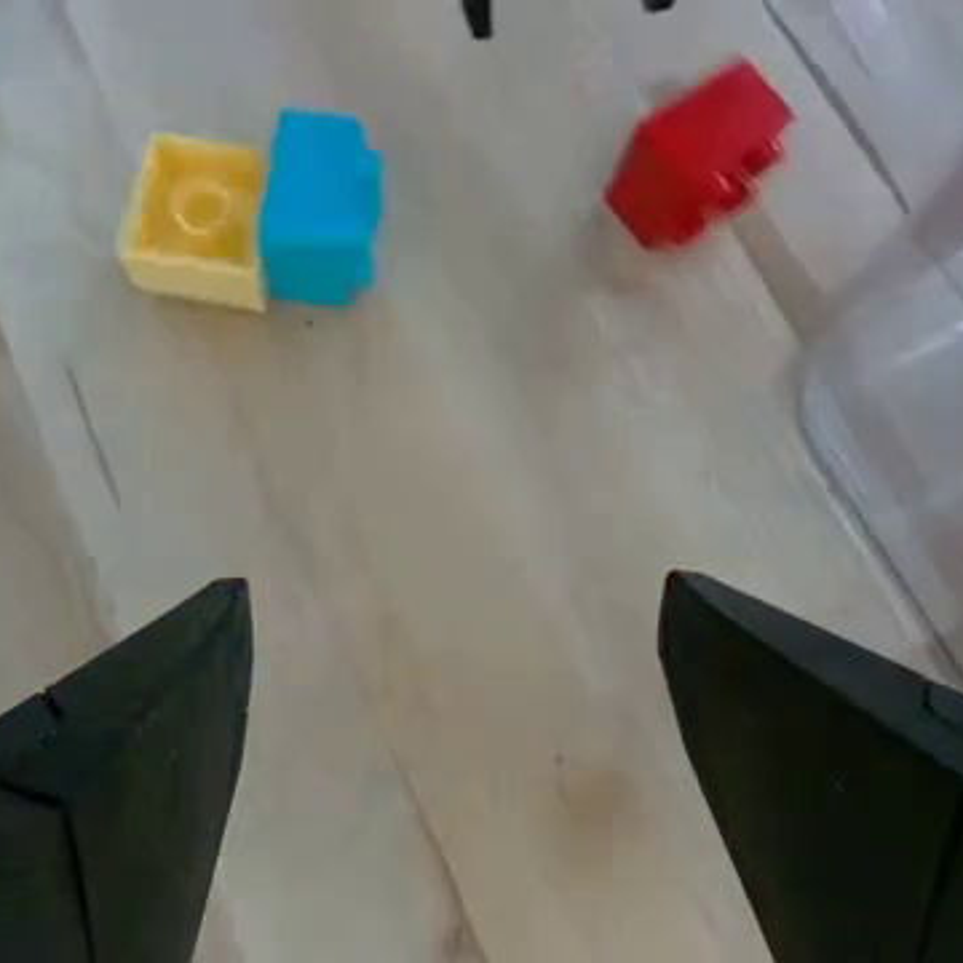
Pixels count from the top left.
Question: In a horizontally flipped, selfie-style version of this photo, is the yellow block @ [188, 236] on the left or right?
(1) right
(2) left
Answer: 1

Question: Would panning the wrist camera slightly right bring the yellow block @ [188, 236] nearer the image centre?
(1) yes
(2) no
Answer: 2

